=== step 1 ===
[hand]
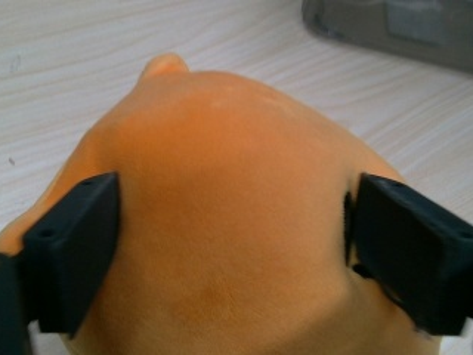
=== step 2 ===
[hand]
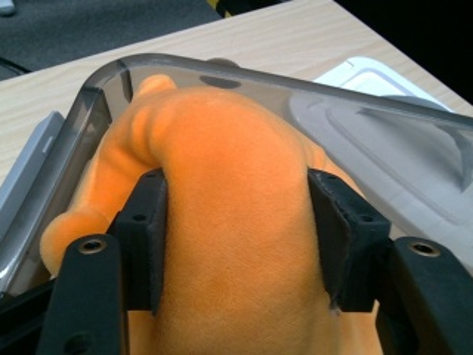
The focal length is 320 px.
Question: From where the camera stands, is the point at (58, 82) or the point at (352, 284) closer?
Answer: point at (352, 284)

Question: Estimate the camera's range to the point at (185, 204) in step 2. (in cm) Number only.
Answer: 8.8

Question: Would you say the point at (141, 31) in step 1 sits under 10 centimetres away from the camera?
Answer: No

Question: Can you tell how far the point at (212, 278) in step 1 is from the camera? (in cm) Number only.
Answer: 8.6

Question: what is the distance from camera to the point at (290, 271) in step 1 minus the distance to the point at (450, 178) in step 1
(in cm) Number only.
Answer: -14.1

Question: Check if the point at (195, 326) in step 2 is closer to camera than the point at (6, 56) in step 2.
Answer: Yes

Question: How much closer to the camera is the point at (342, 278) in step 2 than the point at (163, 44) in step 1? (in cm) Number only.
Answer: 16.3

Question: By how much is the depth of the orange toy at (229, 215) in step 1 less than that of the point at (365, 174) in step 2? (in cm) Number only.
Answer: 22.9

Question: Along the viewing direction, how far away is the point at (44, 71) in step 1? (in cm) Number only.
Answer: 21.1

